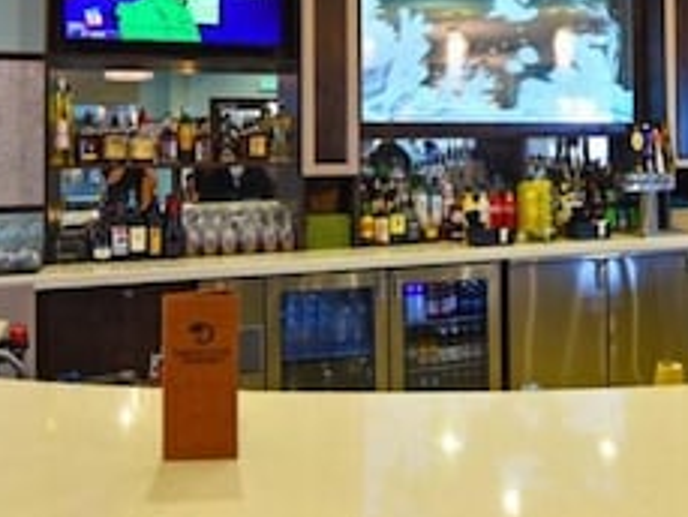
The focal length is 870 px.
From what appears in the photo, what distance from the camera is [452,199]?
182 inches

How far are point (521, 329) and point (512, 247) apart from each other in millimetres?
407

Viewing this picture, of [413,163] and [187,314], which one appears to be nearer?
[187,314]

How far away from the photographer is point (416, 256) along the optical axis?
13.4 feet

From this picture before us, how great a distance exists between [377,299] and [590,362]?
3.77 feet

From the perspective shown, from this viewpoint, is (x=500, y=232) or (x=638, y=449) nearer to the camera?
(x=638, y=449)

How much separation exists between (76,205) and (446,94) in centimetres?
185

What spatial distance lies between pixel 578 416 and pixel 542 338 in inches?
106

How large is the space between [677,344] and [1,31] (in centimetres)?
365

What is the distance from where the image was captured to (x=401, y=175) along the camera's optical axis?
4590 millimetres

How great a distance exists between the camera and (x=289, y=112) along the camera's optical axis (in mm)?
4342

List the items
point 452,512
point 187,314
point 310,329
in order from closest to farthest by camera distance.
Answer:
point 452,512
point 187,314
point 310,329

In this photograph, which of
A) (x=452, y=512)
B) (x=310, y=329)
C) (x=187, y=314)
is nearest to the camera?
(x=452, y=512)

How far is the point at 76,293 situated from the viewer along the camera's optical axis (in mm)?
3794

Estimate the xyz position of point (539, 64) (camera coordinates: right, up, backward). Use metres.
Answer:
(1.09, 1.07, -4.60)

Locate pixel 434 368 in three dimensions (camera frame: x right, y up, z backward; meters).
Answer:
(0.45, -0.50, -4.18)

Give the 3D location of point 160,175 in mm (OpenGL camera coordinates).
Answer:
(-847, 418, -4344)

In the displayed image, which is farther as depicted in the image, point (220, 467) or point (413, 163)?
point (413, 163)

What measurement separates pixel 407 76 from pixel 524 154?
0.90 m

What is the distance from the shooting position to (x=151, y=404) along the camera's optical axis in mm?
1791

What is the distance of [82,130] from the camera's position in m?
4.19

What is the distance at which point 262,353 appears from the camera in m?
3.95

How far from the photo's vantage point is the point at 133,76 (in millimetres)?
4292
